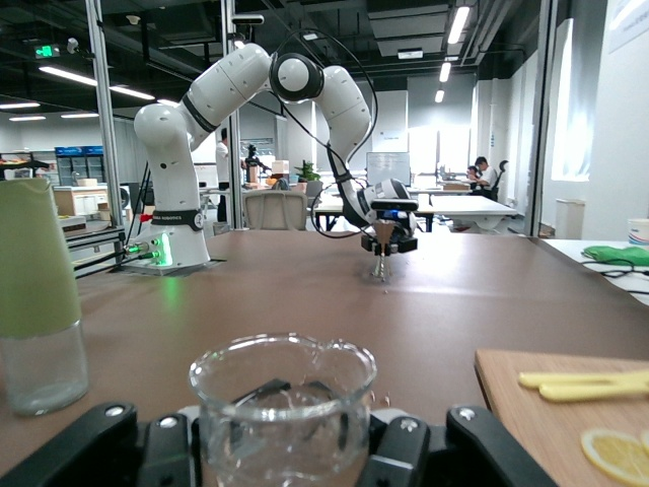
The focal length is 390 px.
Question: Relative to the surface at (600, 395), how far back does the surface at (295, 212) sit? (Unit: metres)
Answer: 2.273 meters

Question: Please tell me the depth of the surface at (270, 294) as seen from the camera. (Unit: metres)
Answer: 0.782 meters

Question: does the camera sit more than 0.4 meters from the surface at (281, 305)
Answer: yes

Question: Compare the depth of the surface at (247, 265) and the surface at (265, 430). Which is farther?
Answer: the surface at (247, 265)

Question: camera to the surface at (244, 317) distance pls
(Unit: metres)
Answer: 0.662 meters

